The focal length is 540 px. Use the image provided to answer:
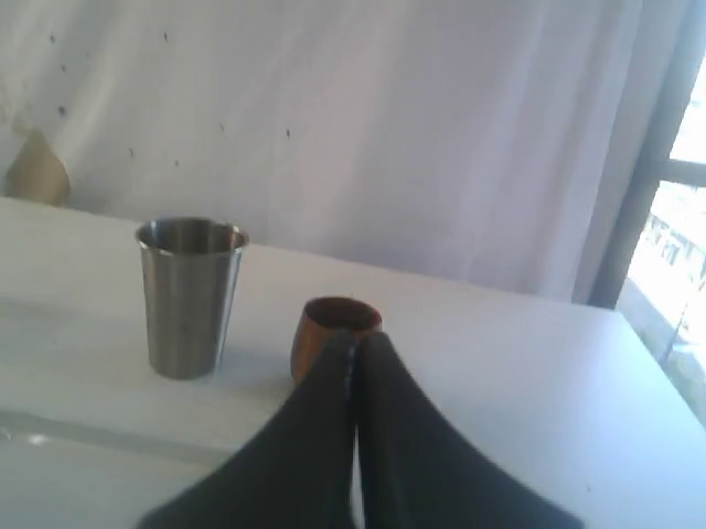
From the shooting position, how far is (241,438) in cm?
41.2

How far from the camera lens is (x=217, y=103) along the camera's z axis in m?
0.789

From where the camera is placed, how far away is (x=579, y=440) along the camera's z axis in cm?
46.4

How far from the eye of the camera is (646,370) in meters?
0.604

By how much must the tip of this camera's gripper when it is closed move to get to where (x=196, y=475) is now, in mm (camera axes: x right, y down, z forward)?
(-105, 126, 249)

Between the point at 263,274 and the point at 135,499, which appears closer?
the point at 135,499

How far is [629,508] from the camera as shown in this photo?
1.294ft

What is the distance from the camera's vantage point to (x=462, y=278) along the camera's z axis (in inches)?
32.35

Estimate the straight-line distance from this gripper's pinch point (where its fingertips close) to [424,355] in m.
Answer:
0.464

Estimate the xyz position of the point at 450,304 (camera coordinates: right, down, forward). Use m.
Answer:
(0.129, 0.086, 0.704)

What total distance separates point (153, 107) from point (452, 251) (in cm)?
49.0

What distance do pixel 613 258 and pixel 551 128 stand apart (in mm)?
227

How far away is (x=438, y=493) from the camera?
0.205 feet

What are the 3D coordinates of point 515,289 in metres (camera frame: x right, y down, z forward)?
(0.246, 0.076, 0.814)

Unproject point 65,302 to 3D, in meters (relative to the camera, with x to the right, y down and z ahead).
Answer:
(-0.300, 0.068, 0.576)

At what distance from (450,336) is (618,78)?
403 mm

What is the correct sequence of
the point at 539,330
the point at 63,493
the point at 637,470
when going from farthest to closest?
the point at 539,330
the point at 637,470
the point at 63,493

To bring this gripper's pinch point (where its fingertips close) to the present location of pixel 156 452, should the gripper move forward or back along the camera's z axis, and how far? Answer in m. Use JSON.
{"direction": "forward", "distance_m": 0.261}

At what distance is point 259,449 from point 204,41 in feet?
2.558

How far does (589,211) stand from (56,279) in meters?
0.691

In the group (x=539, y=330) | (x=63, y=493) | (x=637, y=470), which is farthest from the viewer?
(x=539, y=330)

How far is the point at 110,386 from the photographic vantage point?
17.74 inches

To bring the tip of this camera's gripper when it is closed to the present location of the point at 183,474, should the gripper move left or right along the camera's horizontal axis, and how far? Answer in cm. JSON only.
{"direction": "left", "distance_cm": 11.4}

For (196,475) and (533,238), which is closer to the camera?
(196,475)

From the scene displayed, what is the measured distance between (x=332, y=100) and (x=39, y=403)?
51.9 cm

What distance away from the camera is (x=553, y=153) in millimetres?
751

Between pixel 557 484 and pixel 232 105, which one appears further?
pixel 232 105
